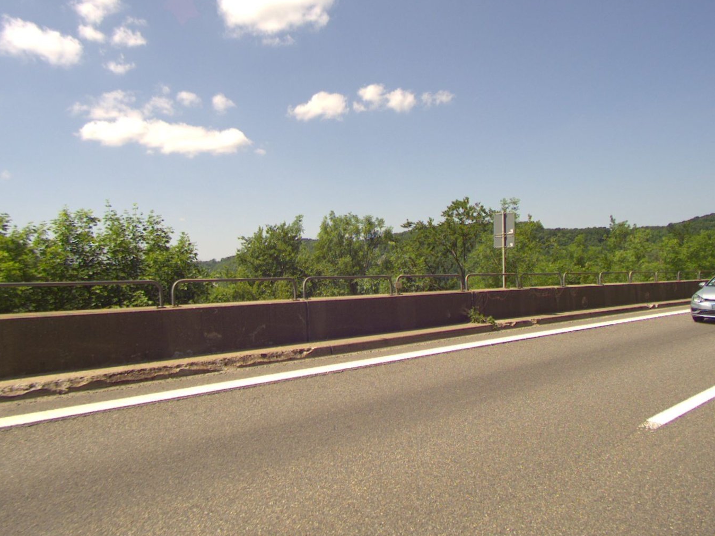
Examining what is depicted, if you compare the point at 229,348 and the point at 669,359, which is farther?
the point at 669,359

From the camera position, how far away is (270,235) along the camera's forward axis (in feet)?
74.8

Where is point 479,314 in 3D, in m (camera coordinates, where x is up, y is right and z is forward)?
(-1.04, 2.79, 12.42)

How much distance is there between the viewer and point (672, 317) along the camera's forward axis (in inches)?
604

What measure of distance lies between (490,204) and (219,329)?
89.6ft

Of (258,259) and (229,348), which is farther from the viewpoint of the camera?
(258,259)

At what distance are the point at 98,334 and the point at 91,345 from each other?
0.16 meters

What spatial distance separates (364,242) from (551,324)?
1573cm

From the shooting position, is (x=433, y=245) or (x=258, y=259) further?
(x=433, y=245)

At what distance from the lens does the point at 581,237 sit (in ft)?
114

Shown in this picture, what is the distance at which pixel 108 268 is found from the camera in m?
13.6

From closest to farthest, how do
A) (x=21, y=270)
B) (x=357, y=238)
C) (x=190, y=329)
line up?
(x=190, y=329) < (x=21, y=270) < (x=357, y=238)

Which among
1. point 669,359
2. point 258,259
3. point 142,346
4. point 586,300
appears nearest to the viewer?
point 142,346

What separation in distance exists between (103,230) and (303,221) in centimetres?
1650

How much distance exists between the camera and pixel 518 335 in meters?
11.3

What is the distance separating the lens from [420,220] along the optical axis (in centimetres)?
3092

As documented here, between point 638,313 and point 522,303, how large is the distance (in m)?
4.67

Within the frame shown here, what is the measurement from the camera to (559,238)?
30.3 meters

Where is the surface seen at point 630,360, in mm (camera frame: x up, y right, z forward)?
(-1406, 4317, 8680)

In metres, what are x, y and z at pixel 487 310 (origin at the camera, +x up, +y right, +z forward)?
(-1.01, 3.13, 13.08)

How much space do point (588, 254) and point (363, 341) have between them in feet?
106

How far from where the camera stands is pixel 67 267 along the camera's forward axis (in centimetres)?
1281

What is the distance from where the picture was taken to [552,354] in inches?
361
